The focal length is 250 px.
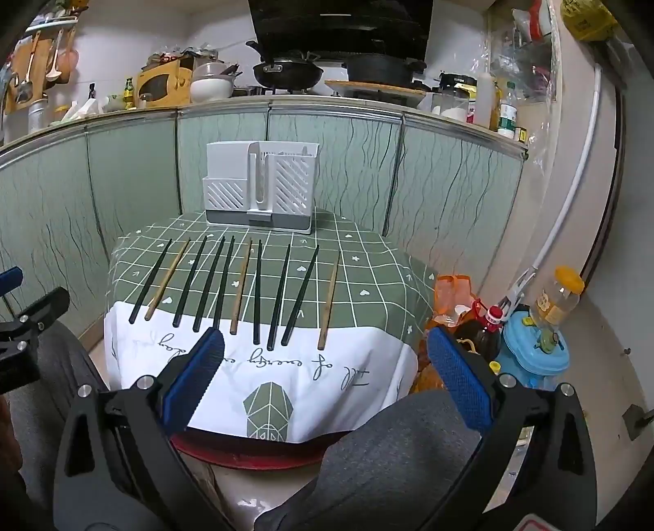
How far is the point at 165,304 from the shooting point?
30.2 cm

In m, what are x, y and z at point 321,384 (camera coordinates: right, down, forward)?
(-0.004, 0.129, 0.241)

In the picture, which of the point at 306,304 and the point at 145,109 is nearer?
the point at 306,304

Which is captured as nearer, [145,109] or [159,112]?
[145,109]

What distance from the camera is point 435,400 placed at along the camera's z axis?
7.89 inches

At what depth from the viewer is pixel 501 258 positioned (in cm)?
73.3

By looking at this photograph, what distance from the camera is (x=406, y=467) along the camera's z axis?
143 mm

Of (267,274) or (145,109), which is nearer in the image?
(267,274)

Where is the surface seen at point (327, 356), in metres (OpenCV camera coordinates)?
(0.003, 0.106, 0.268)

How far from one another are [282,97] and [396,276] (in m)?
0.706

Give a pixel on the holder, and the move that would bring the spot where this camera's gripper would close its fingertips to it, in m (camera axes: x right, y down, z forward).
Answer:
(261, 188), offset (-0.129, -0.185, 0.358)

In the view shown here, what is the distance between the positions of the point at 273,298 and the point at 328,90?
127.1cm

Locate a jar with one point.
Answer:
(560, 294)

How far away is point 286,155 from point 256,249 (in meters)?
0.186

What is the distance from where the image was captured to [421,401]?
0.205 metres

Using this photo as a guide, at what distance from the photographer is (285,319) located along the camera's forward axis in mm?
316

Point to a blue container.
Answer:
(536,351)

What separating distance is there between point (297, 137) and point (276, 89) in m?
0.512

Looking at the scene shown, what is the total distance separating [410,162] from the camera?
0.710 metres

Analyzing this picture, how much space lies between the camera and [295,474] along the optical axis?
0.885 ft
